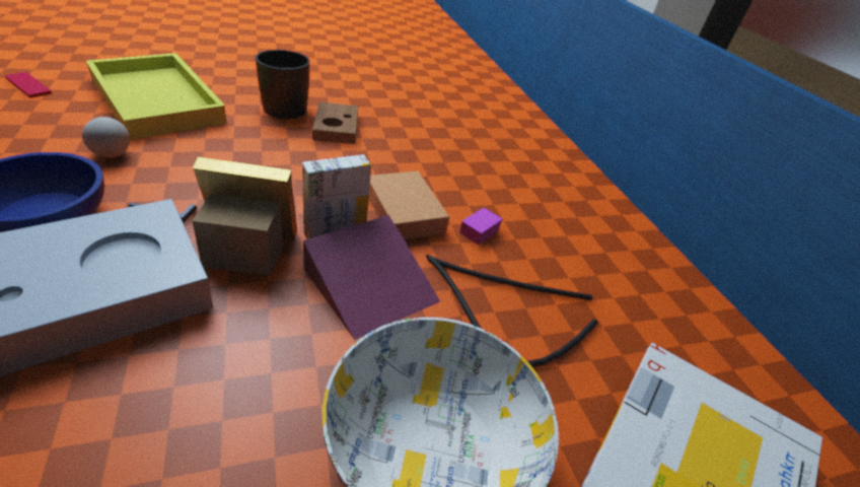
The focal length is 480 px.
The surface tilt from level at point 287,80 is 88°.
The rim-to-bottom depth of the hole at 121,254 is 7mm.
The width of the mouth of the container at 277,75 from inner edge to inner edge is 64mm.
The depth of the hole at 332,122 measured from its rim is 11mm.
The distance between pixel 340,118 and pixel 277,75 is 93mm.
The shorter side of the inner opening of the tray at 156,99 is 100mm.
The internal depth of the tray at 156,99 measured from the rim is 18mm.
